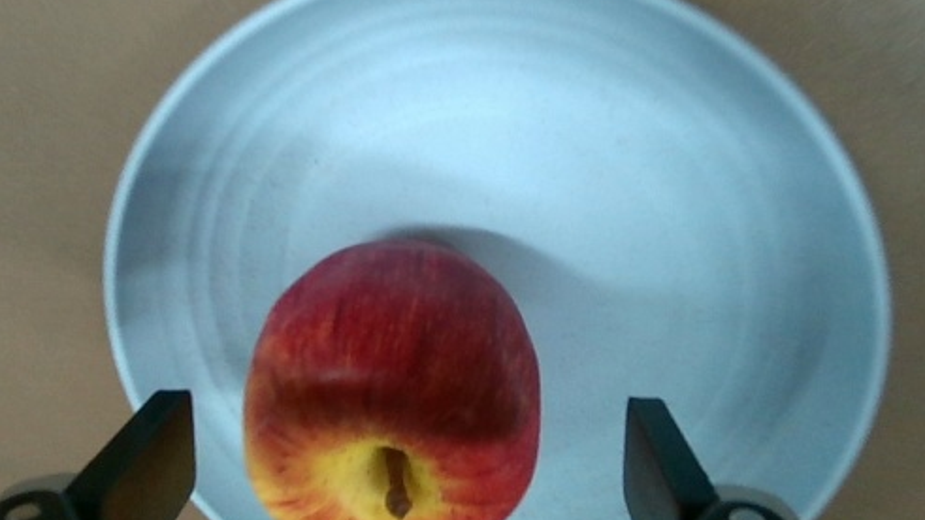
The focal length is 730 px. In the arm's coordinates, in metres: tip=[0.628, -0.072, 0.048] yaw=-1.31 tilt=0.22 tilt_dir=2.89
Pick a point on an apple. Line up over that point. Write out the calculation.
Apple: pixel (394, 404)
Spot straight below the gripper: (410, 438)
Offset right in the picture ≈ 0.000 m
Offset up in the picture ≈ 0.018 m
Picture right, in the arm's axes = (cos(yaw), sin(yaw)) = (cos(-1.31), sin(-1.31)) = (0.258, -0.966)
Picture up, in the arm's axes = (-sin(yaw), cos(yaw)) = (0.966, 0.258)
Move = offset right × picture right + offset up × picture up = 0.000 × (0.258, -0.966) + 0.018 × (0.966, 0.258) = (0.017, 0.005) m
Goal = tip + move = (0.628, -0.072) + (0.017, 0.005) = (0.645, -0.067) m
Distance to move = √(0.017² + 0.005²) = 0.018 m
Lined up already (within 0.02 m)? 0.018 < 0.02, so yes
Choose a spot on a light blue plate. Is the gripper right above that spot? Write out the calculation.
Light blue plate: pixel (545, 115)
Spot straight below the gripper: (410, 438)
Offset right in the picture ≈ 0.030 m
Offset up in the picture ≈ 0.066 m
Picture right, in the arm's axes = (cos(yaw), sin(yaw)) = (cos(-1.31), sin(-1.31)) = (0.258, -0.966)
Picture up, in the arm's axes = (-sin(yaw), cos(yaw)) = (0.966, 0.258)
Move = offset right × picture right + offset up × picture up = 0.030 × (0.258, -0.966) + 0.066 × (0.966, 0.258) = (0.071, -0.012) m
Goal = tip + move = (0.628, -0.072) + (0.071, -0.012) = (0.699, -0.084) m
Distance to move = √(0.071² + (-0.012)²) = 0.072 m
Lined up (within 0.02 m)? 0.072 ≥ 0.02, so no
